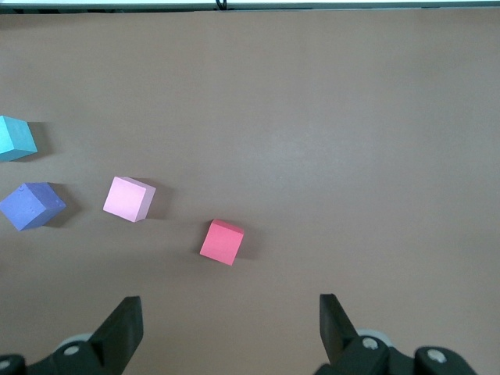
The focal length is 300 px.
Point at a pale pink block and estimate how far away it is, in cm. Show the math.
Pixel: (129, 198)
Endpoints: (109, 192), (149, 206)
Size in pixels = √((149 − 109)² + (206 − 192)²) = 42 px
True size ≈ 7.3 cm
Distance from the camera = focal length × true size / size in pixels = 300 × 7.3 / 42 = 52.1 cm
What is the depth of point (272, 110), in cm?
57.9
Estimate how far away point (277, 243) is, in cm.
58.7
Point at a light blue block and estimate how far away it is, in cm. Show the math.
Pixel: (18, 144)
Endpoints: (18, 119), (18, 158)
Size in pixels = 158 − 119 = 39 px
True size ≈ 6.9 cm
Distance from the camera = focal length × true size / size in pixels = 300 × 6.9 / 39 = 53.1 cm
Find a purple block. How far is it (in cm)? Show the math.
Pixel: (33, 203)
Endpoints: (17, 188), (45, 223)
Size in pixels = √((45 − 17)² + (223 − 188)²) = 45 px
True size ≈ 7.9 cm
Distance from the camera = focal length × true size / size in pixels = 300 × 7.9 / 45 = 52.7 cm
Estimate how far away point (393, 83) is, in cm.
58.0
